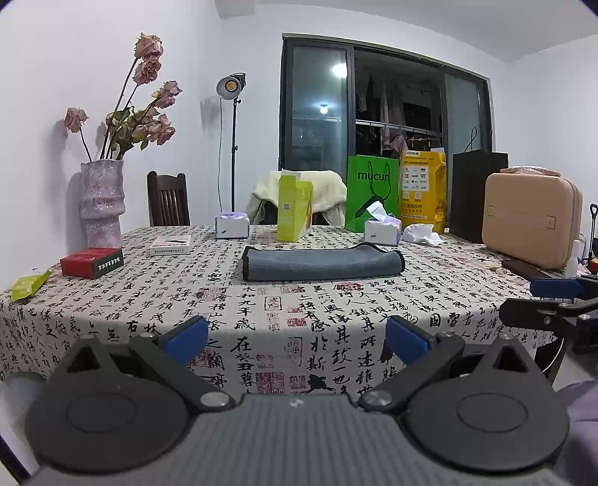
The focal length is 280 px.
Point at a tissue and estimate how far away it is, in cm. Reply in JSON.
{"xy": [383, 230], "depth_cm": 74.9}
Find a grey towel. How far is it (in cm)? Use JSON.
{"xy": [362, 260], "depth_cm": 48.9}
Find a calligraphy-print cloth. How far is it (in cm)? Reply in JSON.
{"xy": [298, 336], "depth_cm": 30.8}
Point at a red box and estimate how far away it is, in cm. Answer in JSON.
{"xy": [92, 262], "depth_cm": 41.0}
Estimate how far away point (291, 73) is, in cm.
217.3
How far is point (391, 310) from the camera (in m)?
0.35
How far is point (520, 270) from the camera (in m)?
0.48
